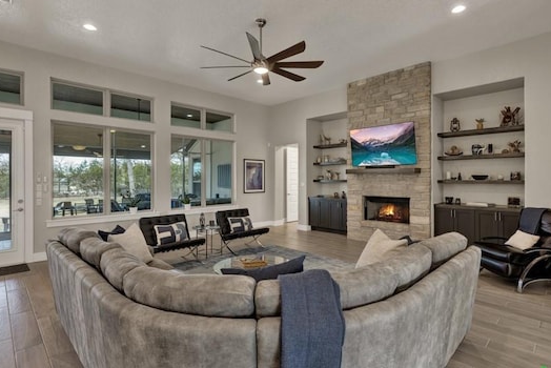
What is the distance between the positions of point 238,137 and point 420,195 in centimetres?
473

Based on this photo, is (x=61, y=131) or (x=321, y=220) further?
(x=321, y=220)

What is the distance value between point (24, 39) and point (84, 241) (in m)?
4.27

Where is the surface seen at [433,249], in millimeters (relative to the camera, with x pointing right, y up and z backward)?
(1147, -472, -2131)

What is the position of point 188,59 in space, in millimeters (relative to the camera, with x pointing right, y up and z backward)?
(-1516, 2215, -5416)

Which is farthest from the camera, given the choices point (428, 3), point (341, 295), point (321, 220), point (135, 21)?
point (321, 220)

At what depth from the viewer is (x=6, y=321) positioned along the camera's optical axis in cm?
317

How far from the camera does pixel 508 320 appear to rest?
2827 millimetres

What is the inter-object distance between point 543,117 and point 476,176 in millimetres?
1388

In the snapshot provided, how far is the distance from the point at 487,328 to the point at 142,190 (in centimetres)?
630

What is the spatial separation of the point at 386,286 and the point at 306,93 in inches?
259

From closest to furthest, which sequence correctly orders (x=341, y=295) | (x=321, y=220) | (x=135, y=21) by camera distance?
(x=341, y=295) → (x=135, y=21) → (x=321, y=220)

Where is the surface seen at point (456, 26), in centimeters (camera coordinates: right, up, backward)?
(255, 220, -401)

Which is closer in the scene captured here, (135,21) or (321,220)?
(135,21)

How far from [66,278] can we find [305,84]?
583 cm

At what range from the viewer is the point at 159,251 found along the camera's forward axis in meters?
4.65

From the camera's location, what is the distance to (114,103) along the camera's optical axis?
6.32 metres

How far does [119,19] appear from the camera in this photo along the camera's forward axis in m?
4.11

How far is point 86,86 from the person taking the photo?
594cm

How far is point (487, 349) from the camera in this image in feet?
7.76

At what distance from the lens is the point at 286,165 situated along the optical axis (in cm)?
922

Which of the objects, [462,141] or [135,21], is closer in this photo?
[135,21]

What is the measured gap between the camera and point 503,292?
3.49 m
